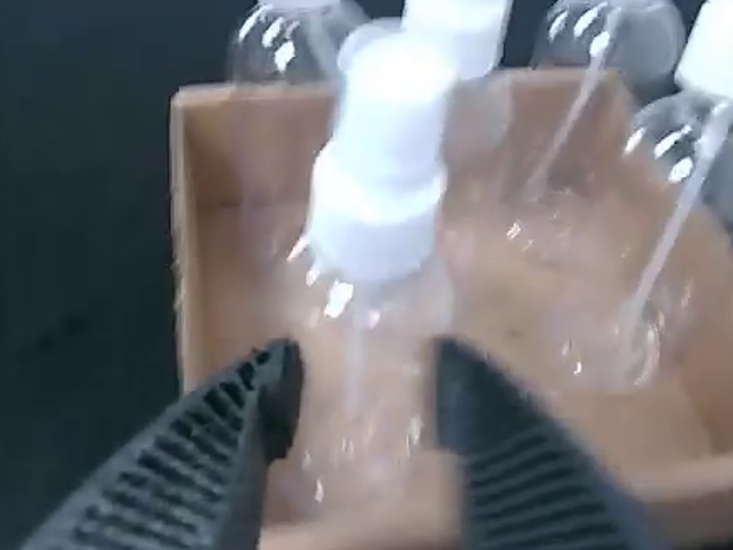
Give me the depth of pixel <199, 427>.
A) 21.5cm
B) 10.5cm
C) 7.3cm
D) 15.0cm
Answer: B
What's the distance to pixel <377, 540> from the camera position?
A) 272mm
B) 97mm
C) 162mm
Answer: C
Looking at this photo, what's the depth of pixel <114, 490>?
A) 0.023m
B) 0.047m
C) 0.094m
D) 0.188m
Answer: C
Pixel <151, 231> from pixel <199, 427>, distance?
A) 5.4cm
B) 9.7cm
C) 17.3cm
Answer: C
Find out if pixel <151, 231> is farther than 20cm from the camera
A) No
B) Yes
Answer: B
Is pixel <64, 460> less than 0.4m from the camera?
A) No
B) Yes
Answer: B
